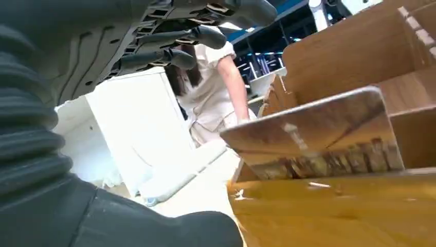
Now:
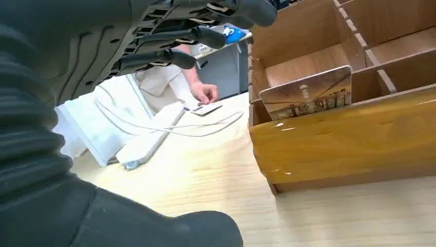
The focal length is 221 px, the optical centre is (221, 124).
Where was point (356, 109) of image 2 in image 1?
[414, 183]
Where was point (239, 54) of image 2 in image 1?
hidden
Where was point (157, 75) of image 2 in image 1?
[212, 110]
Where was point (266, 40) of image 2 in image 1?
[302, 69]
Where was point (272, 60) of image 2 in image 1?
[310, 95]
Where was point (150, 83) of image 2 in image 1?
[206, 118]
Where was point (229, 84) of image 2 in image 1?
hidden
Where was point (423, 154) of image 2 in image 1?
out of view
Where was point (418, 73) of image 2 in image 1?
out of view
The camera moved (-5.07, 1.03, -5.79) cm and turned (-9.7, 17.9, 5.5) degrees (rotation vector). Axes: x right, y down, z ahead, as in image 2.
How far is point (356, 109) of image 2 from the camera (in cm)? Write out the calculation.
In image 1: (414, 183)
Lens distortion: small
With the camera's turn undone = (414, 183) rotated by (9.7, -17.9, -5.5) degrees = (315, 125)
Shift in x = 315 − 356 = -41 px
Pixels from centre = 315 − 221 = 94 px
Depth = (focal length × move right − pixels from centre × move ahead) / shift = (221 × (-5.07) − 94 × (-5.79)) / (-41) = (-1120.47 − (-544.26)) / (-41) = -576.21 / (-41) = 14.1 cm
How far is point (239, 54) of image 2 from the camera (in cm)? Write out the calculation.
In image 1: hidden, so can't triangulate
Estimated depth ≈ 244.4 cm
